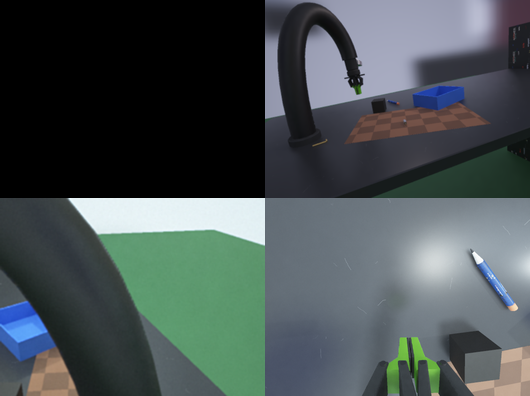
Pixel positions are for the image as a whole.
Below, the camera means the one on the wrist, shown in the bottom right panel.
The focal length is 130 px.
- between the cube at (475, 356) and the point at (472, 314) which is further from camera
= point at (472, 314)
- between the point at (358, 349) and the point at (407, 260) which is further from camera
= point at (358, 349)
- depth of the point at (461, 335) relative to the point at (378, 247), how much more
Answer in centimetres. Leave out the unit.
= 3
